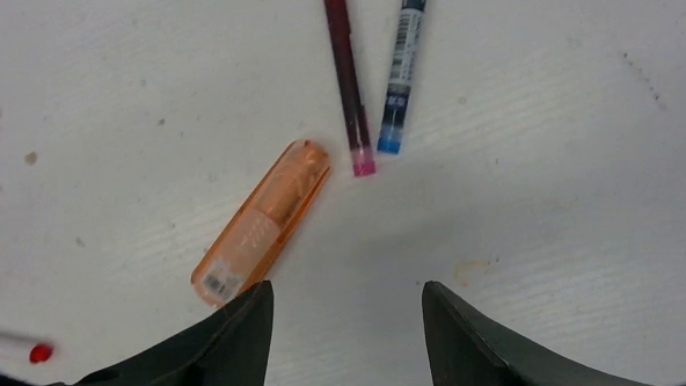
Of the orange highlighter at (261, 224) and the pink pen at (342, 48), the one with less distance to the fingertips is the orange highlighter.
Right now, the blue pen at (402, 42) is 101 mm from the gripper tips.
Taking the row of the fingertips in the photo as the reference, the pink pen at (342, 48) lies above it.
